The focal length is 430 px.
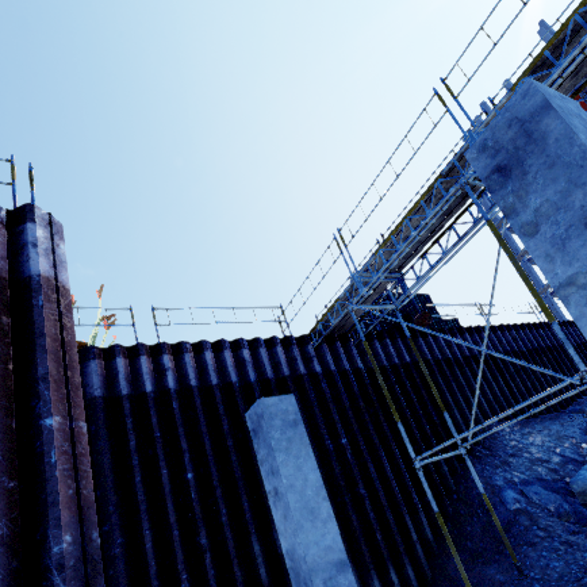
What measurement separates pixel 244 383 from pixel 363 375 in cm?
367

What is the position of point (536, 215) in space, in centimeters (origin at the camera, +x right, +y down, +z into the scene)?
(158, -49, 280)

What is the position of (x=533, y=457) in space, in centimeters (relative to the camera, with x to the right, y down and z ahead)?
(696, 479, 1164)

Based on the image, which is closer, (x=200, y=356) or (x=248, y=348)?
(x=200, y=356)

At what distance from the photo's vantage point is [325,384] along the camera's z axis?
11.6m

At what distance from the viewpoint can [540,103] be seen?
111 inches

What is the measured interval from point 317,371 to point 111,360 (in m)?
5.17

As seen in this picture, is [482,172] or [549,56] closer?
[482,172]

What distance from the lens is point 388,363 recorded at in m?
13.4

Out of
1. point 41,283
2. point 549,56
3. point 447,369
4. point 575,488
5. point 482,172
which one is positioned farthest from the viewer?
point 447,369

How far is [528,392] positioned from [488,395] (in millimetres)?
2392

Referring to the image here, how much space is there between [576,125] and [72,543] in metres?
5.53

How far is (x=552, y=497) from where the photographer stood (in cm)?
996

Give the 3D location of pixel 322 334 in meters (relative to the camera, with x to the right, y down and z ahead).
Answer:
(0.90, 1.31, 12.87)

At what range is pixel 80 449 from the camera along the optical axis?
4.91 meters

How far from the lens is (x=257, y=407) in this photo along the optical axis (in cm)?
638

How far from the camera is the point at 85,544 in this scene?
169 inches

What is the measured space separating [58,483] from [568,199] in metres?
5.15

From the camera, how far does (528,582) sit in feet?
25.2

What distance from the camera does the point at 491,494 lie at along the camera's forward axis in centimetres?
1065

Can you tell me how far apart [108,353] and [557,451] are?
12.5 m

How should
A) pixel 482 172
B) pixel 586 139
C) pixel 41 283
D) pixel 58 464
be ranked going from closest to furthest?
1. pixel 586 139
2. pixel 482 172
3. pixel 58 464
4. pixel 41 283

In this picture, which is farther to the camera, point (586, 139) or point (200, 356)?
point (200, 356)
